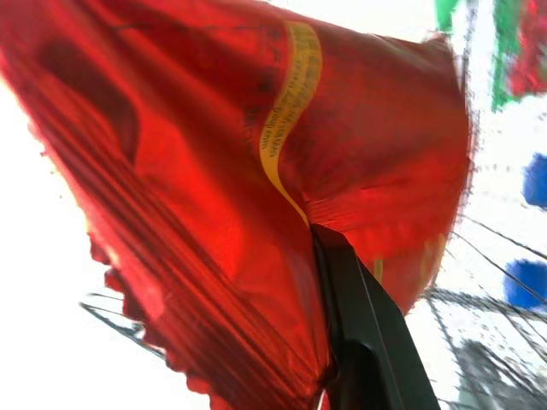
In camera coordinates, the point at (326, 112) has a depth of 9.7 cm.
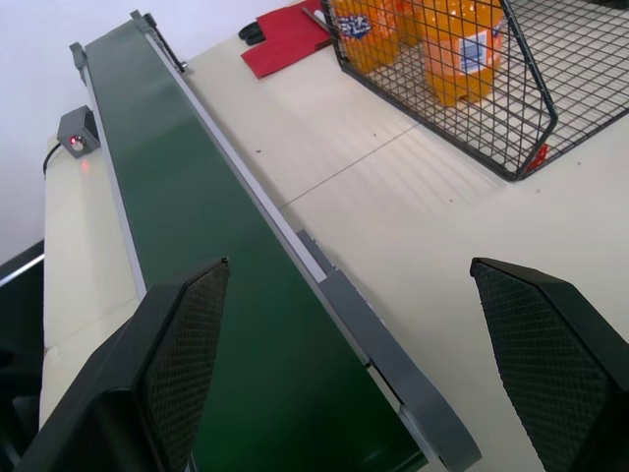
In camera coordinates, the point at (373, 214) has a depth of 30.3 cm.
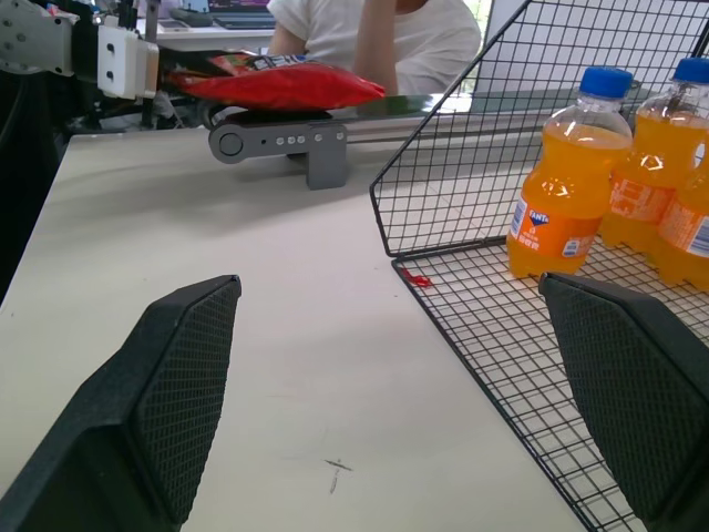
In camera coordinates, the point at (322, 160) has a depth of 47.6 cm.
